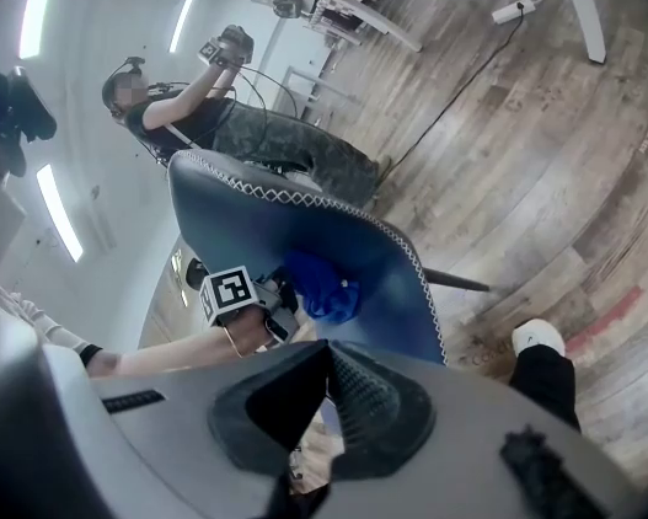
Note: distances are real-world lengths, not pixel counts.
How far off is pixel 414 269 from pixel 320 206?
0.189 metres

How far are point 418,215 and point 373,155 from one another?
0.667 metres

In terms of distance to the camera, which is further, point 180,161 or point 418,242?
point 418,242

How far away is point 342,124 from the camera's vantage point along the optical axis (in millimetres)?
1746

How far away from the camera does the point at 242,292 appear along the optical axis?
0.888 ft

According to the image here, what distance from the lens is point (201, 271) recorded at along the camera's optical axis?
1.495 metres

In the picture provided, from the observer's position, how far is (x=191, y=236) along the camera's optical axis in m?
0.365

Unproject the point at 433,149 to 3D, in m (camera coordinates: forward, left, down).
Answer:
(0.717, -0.524, -0.524)

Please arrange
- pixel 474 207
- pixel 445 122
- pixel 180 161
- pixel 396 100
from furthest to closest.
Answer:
pixel 396 100 > pixel 445 122 > pixel 474 207 > pixel 180 161

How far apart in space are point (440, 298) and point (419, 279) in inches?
19.47

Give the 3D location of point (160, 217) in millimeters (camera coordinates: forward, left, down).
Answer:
(3402, 3759, -916)

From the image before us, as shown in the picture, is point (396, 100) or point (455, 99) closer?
point (455, 99)

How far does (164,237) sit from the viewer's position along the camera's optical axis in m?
3.222

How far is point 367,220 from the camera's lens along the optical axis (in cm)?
26.0

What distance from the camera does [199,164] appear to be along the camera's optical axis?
0.639ft

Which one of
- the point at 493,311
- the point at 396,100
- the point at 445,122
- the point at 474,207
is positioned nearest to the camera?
the point at 493,311

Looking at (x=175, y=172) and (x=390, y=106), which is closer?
(x=175, y=172)

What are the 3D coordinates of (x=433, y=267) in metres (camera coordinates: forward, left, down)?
(0.689, -0.447, 0.037)

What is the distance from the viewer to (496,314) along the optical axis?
0.444 m

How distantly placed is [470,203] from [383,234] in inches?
21.77

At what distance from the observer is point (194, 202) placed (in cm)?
27.1

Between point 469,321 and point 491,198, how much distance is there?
436mm

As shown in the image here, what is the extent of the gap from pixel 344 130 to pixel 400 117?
0.896 metres
